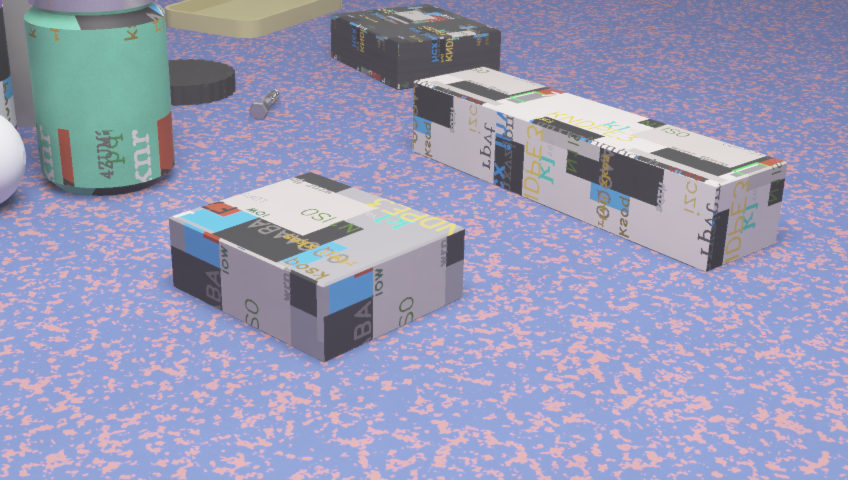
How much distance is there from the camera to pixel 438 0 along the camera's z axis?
0.93 meters

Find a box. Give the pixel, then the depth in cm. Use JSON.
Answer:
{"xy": [317, 262], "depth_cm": 39.8}

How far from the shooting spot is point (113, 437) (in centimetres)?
35.0

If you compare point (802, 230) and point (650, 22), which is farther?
point (650, 22)

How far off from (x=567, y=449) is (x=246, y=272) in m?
0.13

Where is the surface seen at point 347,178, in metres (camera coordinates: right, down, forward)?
(-0.036, -0.029, 0.557)

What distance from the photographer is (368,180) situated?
1.820 feet

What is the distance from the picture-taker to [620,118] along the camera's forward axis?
0.53 m

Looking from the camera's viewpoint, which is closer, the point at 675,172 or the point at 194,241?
the point at 194,241

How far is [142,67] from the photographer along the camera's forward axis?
512 millimetres

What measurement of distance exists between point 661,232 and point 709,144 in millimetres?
47

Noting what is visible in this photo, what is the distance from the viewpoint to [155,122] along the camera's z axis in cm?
52.6

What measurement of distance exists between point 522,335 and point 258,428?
105mm

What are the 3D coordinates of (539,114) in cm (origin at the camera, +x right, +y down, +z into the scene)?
(5.2, -5.6, 53.1)

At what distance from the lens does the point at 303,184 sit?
0.47 meters

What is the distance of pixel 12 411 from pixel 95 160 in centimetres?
17.8

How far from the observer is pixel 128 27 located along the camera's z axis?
0.50m

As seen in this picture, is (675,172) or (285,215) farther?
(675,172)
